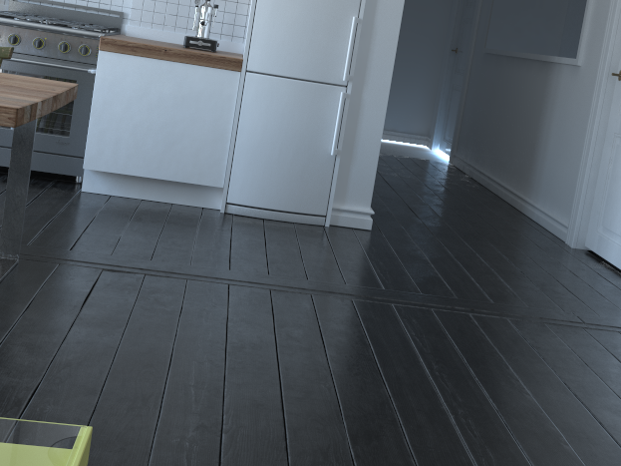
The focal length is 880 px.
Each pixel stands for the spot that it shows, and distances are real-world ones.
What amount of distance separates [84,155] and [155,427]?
2930 mm

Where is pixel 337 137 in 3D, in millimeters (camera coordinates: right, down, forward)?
(152, -539, 4933)

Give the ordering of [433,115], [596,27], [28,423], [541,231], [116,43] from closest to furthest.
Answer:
[116,43], [596,27], [541,231], [28,423], [433,115]

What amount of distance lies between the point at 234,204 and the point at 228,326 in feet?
6.17

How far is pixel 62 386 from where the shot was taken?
101 inches

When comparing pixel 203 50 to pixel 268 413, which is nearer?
pixel 268 413

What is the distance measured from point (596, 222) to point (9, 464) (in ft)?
18.3

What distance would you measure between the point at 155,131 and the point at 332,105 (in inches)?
39.4

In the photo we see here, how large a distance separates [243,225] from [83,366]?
2153mm

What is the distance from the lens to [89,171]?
196 inches

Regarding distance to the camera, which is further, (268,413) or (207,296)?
(207,296)

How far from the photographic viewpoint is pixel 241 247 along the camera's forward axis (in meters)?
4.34

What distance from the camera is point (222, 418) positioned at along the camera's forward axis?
8.47 ft

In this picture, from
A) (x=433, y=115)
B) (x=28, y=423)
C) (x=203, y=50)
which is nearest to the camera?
(x=203, y=50)

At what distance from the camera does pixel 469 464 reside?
2490 mm

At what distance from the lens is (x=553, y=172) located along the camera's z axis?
20.0 feet

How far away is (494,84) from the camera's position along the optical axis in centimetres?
767

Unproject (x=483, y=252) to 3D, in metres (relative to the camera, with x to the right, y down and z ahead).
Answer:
(0.99, 0.11, 5.05)

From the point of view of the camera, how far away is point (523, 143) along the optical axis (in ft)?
22.2

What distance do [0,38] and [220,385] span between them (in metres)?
3.01

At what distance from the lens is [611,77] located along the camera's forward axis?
5336 mm

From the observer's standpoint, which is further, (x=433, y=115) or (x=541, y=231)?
(x=433, y=115)

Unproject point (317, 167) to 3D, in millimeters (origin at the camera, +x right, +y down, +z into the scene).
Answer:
(40, -374, 4990)
